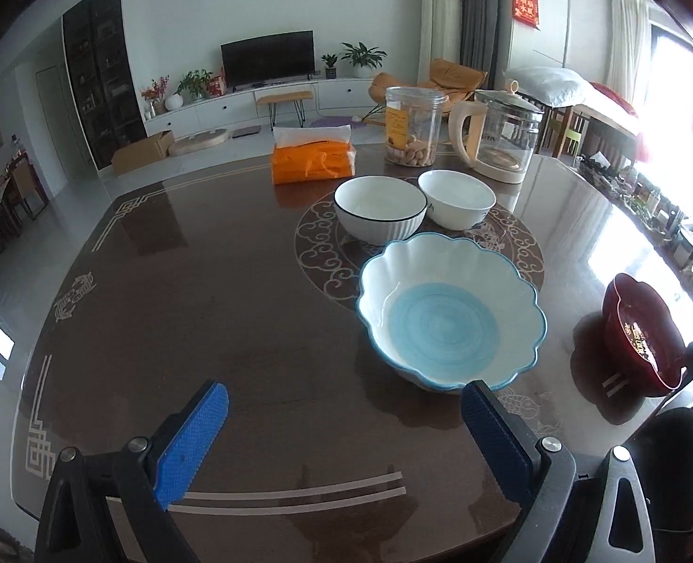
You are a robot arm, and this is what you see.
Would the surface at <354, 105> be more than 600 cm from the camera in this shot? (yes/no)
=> No.
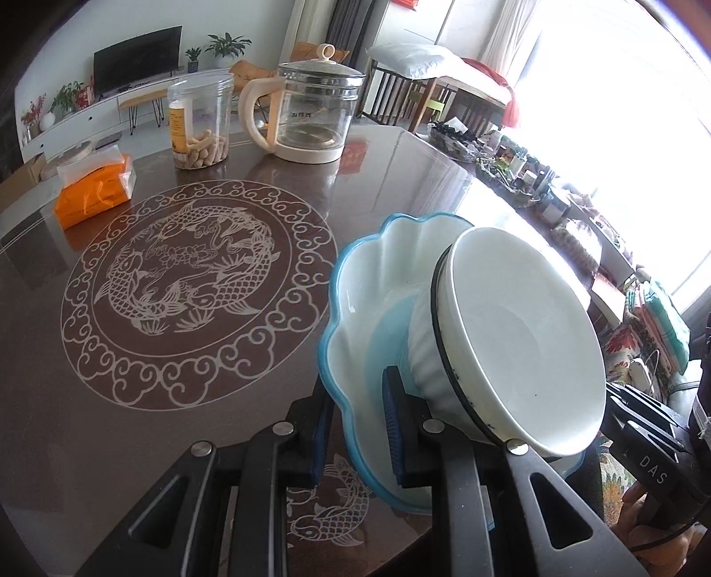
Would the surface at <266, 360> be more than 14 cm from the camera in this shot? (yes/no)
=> Yes.
